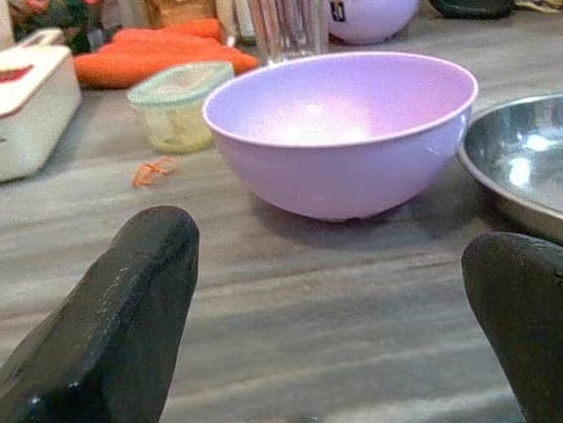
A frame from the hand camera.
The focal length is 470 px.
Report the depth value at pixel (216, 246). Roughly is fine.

About 251 mm

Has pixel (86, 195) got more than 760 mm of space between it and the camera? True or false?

False

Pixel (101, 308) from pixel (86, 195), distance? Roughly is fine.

About 282 mm

